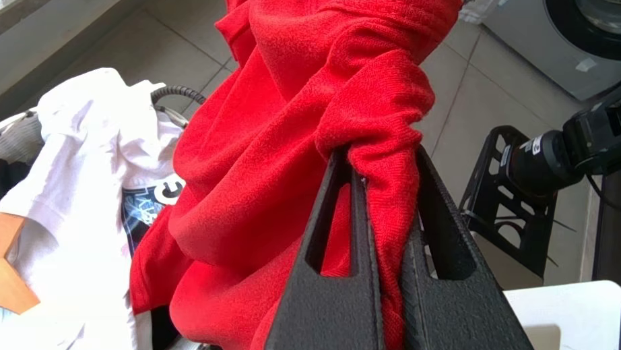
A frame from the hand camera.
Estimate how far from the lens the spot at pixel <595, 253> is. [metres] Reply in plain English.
About 1.358 metres from the camera.
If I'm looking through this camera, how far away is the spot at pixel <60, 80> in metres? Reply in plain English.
About 0.941 metres.
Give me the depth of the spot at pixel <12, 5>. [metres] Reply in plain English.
The camera is 0.677 metres from the spot at pixel <12, 5>.
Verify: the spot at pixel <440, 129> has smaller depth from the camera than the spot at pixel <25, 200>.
no
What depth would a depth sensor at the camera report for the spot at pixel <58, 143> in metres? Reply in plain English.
Somewhere near 0.551 metres.
